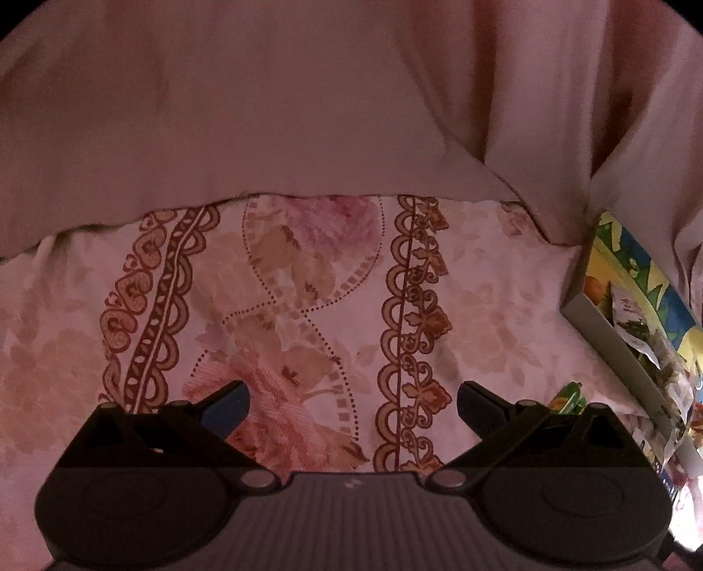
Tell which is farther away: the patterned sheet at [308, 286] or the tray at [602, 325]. Comparing how far the patterned sheet at [308, 286] and the tray at [602, 325] are from the camera, the farther is the tray.
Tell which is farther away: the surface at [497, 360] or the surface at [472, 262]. Comparing how far the surface at [497, 360] and the surface at [472, 262] are from the camera, the farther is the surface at [472, 262].
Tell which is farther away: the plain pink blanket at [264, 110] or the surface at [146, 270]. Comparing how far the plain pink blanket at [264, 110] and the surface at [146, 270] are from the camera, the farther is the plain pink blanket at [264, 110].
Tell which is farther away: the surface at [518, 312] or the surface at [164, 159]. Comparing how far the surface at [518, 312] and the surface at [164, 159] are from the camera, the farther is the surface at [518, 312].
